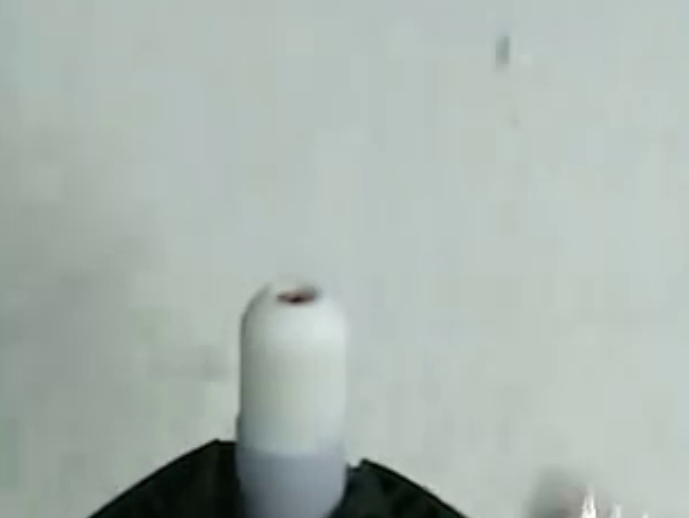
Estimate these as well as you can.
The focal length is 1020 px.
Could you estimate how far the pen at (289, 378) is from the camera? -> Roughly 12.0 centimetres
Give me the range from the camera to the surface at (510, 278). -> Roughly 28.6 centimetres
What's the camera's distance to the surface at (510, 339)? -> Roughly 27.9 centimetres
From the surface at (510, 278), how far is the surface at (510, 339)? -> Roughly 1.8 centimetres
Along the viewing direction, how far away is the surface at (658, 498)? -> Roughly 26.4 centimetres
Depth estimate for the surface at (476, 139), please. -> Roughly 30.0 centimetres
